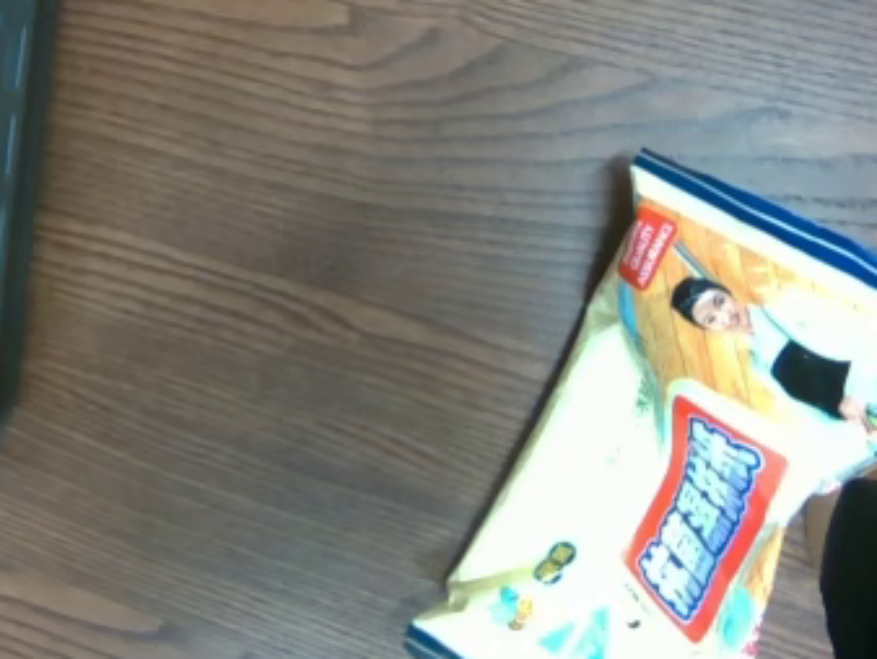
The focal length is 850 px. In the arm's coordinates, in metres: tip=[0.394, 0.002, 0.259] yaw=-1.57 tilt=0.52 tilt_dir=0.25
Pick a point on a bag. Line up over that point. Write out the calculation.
Bag: pixel (771, 359)
Going straight down, the gripper lands at: (451, 339)
Error right in the picture ≈ 0.110 m
Error up in the picture ≈ 0.000 m
Picture right, in the arm's axes = (cos(yaw), sin(yaw)) = (cos(-1.57), sin(-1.57)) = (0.001, -1.000)
Picture up, in the arm's axes = (-sin(yaw), cos(yaw)) = (1.000, 0.001)
Move = error right × picture right + error up × picture up = 0.110 × (0.001, -1.000) + 0.000 × (1.000, 0.001) = (0.000, -0.110) m
New position = tip + move = (0.394, 0.002) + (0.000, -0.110) = (0.394, -0.108) m
Length of the move = √(0.000² + (-0.110)²) = 0.110 m
Lined up already (within 0.02 m)? 0.110 ≥ 0.02, so no
